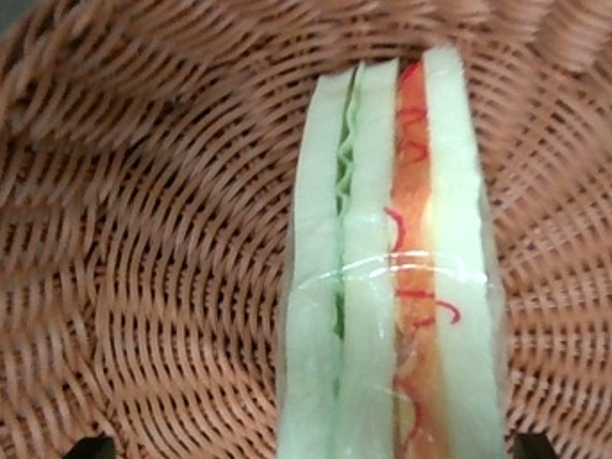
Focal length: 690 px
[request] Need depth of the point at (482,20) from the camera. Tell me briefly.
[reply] About 21.0 cm.
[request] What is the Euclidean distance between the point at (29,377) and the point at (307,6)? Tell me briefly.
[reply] About 15.0 cm.
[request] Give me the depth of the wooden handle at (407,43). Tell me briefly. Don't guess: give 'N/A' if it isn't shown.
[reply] N/A
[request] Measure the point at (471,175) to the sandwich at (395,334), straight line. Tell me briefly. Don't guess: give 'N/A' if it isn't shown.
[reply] About 4.8 cm apart.
